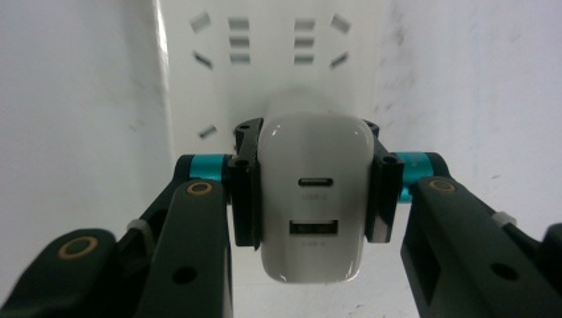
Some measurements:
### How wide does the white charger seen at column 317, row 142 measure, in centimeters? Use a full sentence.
The white charger seen at column 317, row 142 has a width of 3.1 centimeters.

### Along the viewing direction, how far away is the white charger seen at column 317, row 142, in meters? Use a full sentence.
Along the camera's viewing axis, the white charger seen at column 317, row 142 is 0.082 meters out.

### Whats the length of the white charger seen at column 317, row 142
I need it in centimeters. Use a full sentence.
In the real world, the longest dimension of the white charger seen at column 317, row 142 is about 7.1 centimeters.

